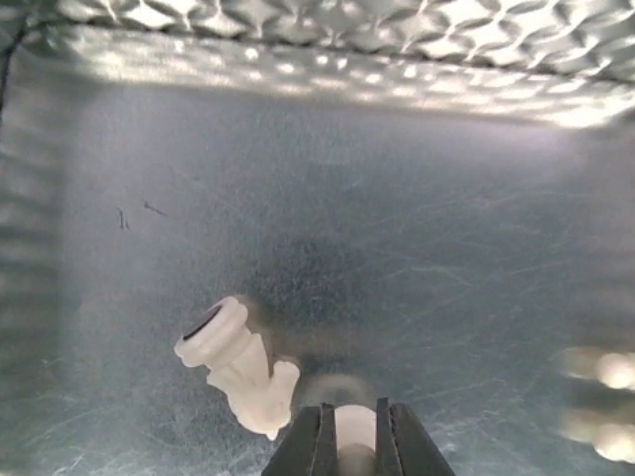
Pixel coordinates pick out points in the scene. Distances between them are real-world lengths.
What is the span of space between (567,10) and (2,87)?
5.13 inches

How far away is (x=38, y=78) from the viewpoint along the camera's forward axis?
133mm

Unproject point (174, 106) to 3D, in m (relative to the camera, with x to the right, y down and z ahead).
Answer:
(-0.035, -0.033, 0.135)

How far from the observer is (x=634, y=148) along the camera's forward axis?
0.137m

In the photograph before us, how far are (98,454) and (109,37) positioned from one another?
10.0 centimetres

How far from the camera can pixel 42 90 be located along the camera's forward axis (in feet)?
0.437

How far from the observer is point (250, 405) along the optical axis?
11.9 centimetres

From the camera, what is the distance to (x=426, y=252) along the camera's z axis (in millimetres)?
133

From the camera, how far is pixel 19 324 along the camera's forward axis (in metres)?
0.127

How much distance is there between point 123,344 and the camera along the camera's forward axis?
5.03 inches

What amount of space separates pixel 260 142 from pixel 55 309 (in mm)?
63

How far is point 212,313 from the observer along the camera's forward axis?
0.385 feet

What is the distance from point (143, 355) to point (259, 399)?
0.099 ft

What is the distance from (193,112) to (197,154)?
0.035ft

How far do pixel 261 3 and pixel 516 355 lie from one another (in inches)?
4.04

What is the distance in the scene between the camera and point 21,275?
128 mm

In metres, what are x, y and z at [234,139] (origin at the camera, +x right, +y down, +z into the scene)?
(-0.020, -0.024, 0.134)

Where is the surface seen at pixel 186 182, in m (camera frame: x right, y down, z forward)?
(-0.032, -0.013, 0.133)
